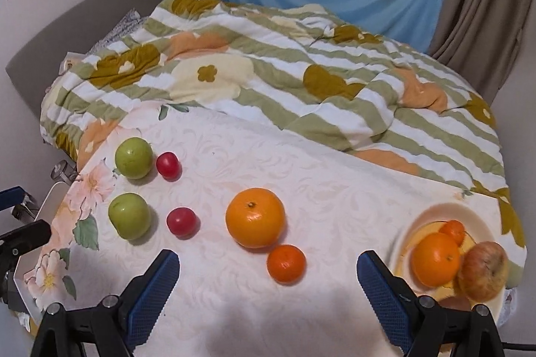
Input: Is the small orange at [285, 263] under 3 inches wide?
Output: yes
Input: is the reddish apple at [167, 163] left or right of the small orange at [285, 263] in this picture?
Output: left
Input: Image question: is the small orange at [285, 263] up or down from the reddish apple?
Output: down
